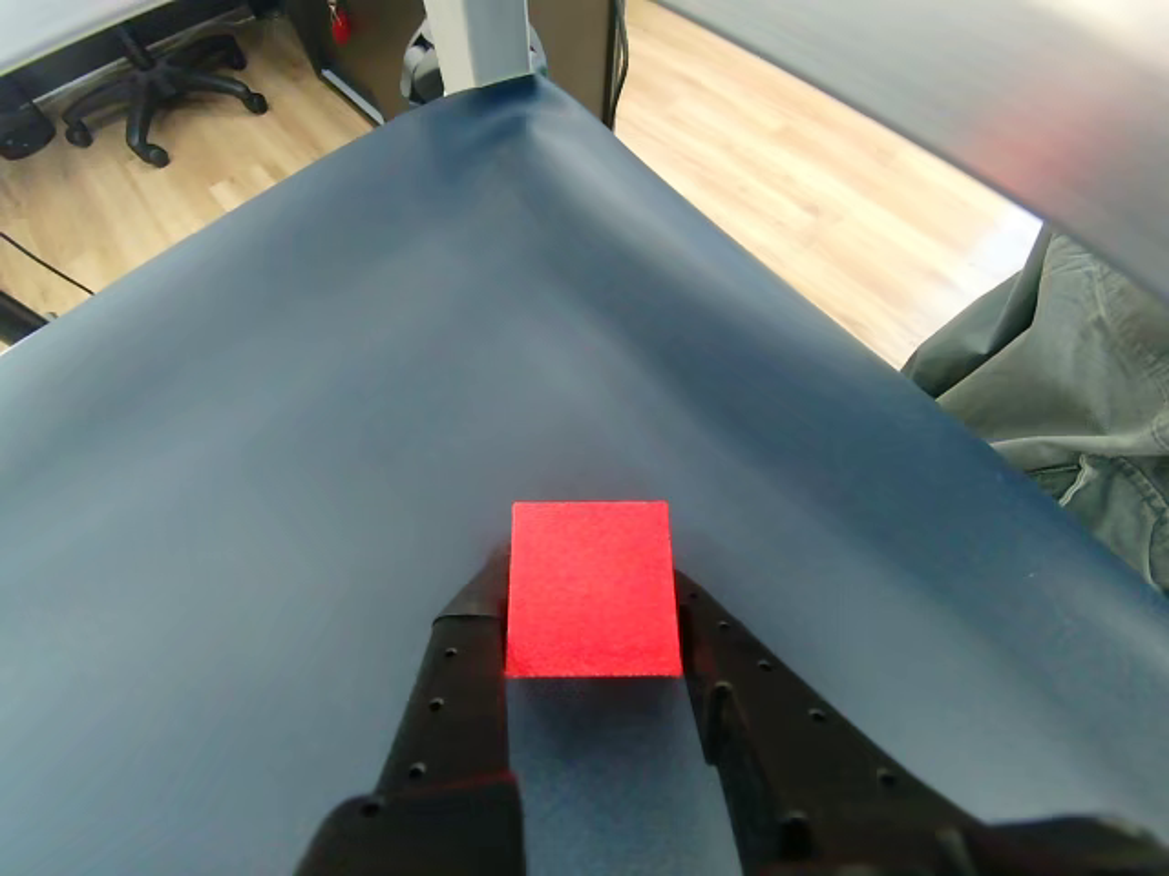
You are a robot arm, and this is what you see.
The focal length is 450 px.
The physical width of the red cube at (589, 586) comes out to 4.2 cm.
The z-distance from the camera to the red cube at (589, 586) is 11.3 cm.
